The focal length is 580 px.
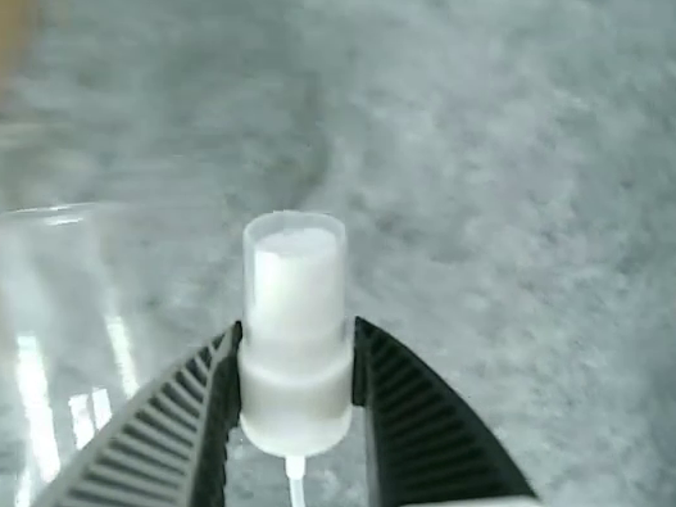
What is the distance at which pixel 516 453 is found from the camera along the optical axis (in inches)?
7.58

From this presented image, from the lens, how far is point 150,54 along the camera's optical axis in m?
0.181

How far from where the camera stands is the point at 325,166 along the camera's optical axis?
183 millimetres

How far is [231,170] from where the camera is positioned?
184 millimetres

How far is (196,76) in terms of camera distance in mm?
182

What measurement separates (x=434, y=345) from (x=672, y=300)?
0.248 ft

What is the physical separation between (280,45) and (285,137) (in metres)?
0.027

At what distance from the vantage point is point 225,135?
0.601ft

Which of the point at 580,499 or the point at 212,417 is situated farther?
the point at 580,499

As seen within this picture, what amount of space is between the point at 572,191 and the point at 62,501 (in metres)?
0.159

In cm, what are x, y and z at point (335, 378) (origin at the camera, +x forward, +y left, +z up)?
(11.4, 0.1, -2.5)

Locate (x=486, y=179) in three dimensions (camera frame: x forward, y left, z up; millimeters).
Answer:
(182, -46, 23)

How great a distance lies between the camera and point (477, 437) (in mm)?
90

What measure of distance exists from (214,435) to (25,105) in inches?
5.52

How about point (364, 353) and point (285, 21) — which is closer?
point (364, 353)

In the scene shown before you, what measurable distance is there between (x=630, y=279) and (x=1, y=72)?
200mm

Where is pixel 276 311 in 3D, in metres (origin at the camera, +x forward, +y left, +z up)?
(0.106, 0.011, -0.011)

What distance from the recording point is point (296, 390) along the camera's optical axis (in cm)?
11.3

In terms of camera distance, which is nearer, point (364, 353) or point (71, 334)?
point (364, 353)

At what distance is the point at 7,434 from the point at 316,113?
152mm

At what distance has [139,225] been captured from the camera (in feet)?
0.614
